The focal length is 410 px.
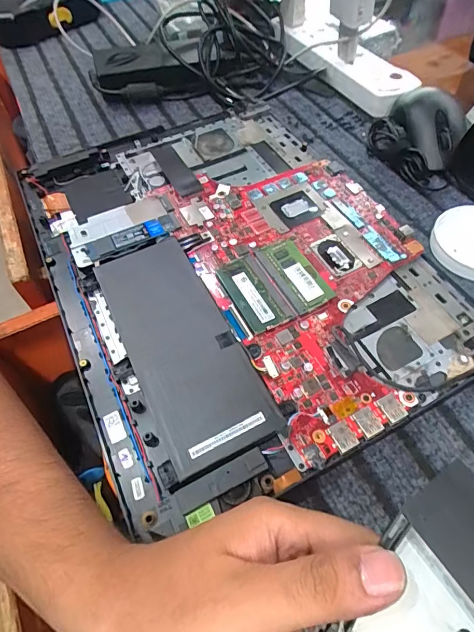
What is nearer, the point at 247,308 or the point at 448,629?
the point at 448,629

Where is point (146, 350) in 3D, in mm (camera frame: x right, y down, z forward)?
(-64, 24, 289)

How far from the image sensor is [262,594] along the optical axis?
0.15 metres

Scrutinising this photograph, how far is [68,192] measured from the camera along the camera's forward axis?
417 mm

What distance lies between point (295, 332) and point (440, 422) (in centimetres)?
11.3

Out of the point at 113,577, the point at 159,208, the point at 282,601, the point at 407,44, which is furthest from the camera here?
the point at 407,44

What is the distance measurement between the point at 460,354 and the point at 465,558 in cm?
15.3

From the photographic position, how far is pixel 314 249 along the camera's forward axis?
33.9 cm

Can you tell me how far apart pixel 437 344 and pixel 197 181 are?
26.3 cm

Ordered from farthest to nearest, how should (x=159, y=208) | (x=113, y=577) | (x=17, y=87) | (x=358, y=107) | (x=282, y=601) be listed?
(x=17, y=87)
(x=358, y=107)
(x=159, y=208)
(x=113, y=577)
(x=282, y=601)

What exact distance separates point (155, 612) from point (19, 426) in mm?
130

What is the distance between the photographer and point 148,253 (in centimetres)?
34.3

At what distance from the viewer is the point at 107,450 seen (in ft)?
0.86

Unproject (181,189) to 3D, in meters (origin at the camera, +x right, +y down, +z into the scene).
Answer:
(-0.054, -0.124, 0.392)

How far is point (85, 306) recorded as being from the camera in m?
0.33

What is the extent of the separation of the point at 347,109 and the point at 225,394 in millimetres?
409

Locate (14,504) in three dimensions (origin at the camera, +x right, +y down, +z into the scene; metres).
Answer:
(-0.106, 0.089, 0.199)

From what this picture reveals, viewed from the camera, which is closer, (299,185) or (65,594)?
(65,594)

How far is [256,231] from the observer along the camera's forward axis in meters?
0.36

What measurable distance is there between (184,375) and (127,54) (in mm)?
479

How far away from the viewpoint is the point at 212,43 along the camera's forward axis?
49.1 centimetres

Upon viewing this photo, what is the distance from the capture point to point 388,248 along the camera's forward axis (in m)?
0.33

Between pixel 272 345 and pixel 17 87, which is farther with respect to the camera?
pixel 17 87
